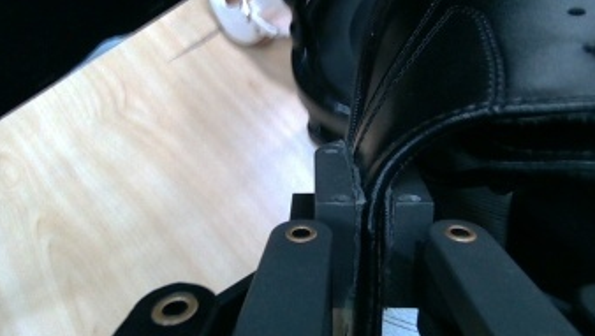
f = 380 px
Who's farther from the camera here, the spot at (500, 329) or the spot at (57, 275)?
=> spot at (57, 275)
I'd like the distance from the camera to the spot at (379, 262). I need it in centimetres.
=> 8.2
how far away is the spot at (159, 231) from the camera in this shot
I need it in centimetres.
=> 32.5
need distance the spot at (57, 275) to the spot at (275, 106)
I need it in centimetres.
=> 22.8
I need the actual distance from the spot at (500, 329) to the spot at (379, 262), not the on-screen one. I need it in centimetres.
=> 3.4
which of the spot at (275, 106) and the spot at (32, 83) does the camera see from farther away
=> spot at (32, 83)
